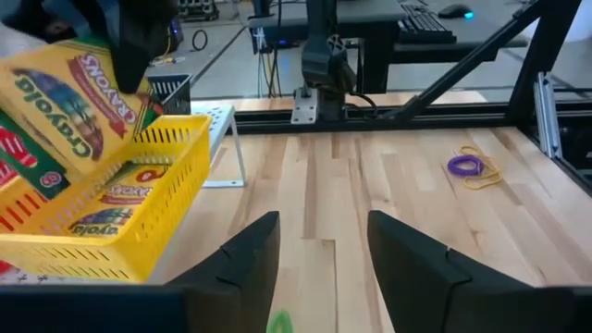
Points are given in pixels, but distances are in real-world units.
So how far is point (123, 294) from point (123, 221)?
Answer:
About 225 mm
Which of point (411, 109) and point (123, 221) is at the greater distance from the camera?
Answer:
Point (411, 109)
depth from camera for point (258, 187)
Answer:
About 490 mm
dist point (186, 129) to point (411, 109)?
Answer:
About 447 mm
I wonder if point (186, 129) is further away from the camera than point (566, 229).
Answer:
No
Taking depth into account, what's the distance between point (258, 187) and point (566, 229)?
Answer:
About 423 mm
